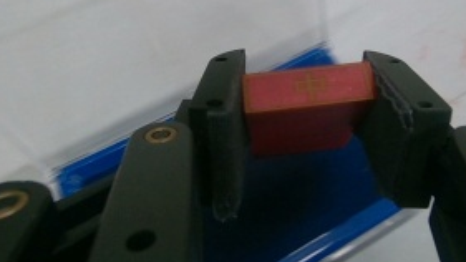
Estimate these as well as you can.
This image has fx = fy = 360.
What's the depth of the small red block in this frame? Answer in a sentence.
Relative to the camera, the small red block sits at a depth of 9.7 cm.

Before the grasp: does the small red block fit within a 5.2 cm grip aperture?
yes

